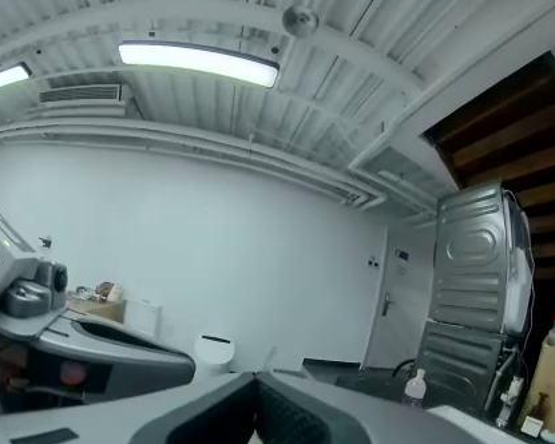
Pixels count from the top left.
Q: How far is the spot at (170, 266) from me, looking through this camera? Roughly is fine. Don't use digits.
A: one hundred ninety-nine centimetres
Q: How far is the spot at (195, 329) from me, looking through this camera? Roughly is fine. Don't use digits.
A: one hundred eighty-eight centimetres
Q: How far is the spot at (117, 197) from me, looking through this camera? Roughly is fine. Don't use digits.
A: two hundred two centimetres
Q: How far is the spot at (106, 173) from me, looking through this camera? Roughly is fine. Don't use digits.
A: two hundred six centimetres
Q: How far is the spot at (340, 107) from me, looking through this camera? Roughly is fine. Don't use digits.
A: one hundred eighty-eight centimetres
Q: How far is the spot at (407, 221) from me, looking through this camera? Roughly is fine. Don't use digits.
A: three hundred six centimetres
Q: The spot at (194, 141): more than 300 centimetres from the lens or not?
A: no
